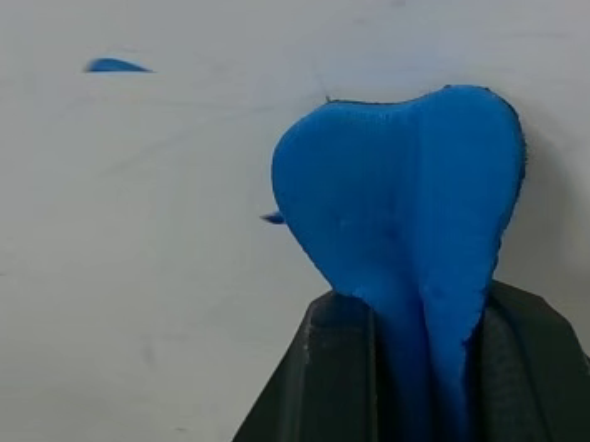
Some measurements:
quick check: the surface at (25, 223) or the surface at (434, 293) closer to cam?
surface at (434, 293)
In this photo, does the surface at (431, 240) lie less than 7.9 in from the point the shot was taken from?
yes
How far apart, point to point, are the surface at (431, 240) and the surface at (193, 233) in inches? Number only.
1.8
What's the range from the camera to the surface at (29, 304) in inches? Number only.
5.0
